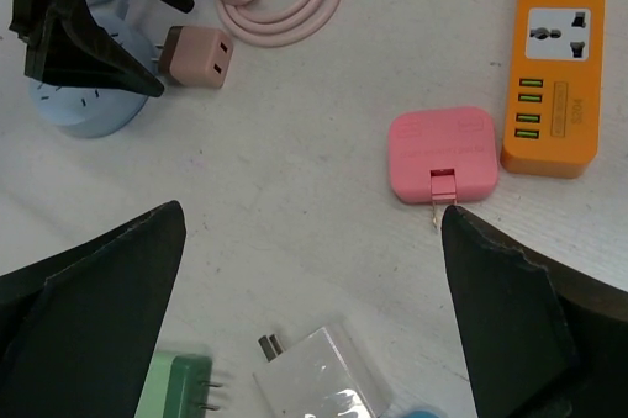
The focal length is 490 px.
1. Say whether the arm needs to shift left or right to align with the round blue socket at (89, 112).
Left.
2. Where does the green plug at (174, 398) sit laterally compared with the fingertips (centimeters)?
Left 8.7 centimeters.
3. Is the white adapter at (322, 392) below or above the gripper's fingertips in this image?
Below.
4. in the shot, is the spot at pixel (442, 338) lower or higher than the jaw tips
Lower.
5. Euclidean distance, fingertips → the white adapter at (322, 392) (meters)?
About 0.156 meters.
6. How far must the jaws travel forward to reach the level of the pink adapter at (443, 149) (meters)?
About 0.111 meters.
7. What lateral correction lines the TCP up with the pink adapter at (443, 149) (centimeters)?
Right 7.3 centimeters.
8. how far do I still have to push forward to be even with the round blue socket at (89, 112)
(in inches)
About 7.0 inches.
